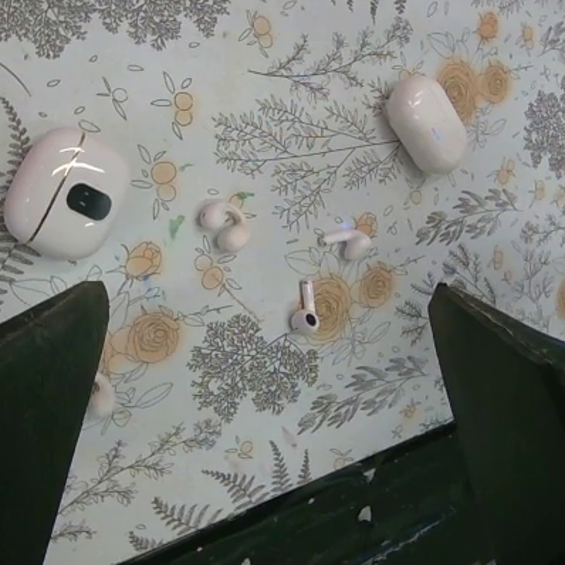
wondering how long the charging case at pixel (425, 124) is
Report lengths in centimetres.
I'd guess 6.4 cm.
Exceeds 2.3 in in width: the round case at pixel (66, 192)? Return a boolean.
False
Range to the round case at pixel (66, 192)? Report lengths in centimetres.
Estimated at 22.8 cm.
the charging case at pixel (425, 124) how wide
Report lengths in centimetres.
It measures about 3.9 cm.
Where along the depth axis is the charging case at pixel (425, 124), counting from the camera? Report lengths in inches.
Estimated at 13.0 in.
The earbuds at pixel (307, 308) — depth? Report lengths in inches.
About 12.6 in from the camera.
